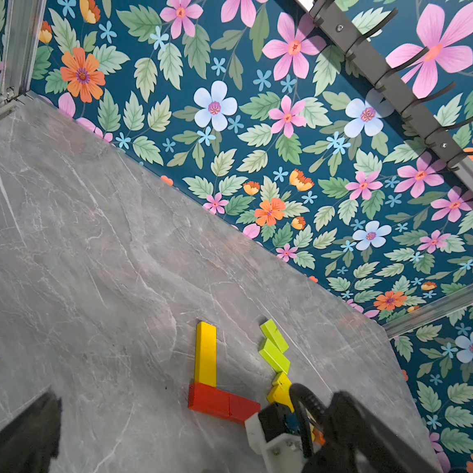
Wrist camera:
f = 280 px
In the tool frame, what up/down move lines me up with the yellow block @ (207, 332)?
It's 215 millimeters down.

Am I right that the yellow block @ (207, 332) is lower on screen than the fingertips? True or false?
False.

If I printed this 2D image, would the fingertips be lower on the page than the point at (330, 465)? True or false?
False.

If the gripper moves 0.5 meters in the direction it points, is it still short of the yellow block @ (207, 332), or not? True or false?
false

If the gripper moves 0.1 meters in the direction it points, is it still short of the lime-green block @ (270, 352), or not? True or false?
true

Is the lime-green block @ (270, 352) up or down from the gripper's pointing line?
Go down.

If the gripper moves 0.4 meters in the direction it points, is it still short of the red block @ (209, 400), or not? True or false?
false

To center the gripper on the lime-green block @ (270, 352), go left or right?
For the lime-green block @ (270, 352), it's right.

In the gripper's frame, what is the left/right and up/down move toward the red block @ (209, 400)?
Go 12 millimeters right and 249 millimeters down.

